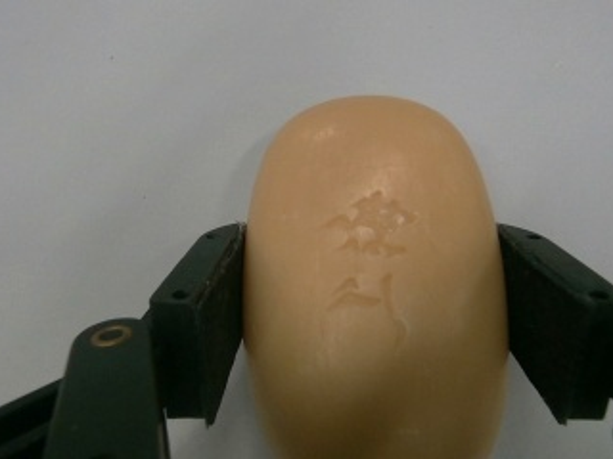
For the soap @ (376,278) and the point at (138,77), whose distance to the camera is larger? Checking the soap @ (376,278) against the point at (138,77), the farther from the camera turns out to be the point at (138,77).
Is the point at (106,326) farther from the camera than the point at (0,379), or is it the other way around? Between the point at (0,379) and the point at (106,326), the one that lies farther from the camera is the point at (0,379).
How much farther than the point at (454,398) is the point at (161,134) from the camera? The depth of the point at (161,134) exceeds that of the point at (454,398) by 5.4 cm.
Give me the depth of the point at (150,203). The distance from the camera to the point at (150,203) comes out to 12.2 cm.
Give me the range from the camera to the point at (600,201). The scene depth at the point at (600,201) is 11.0 cm.
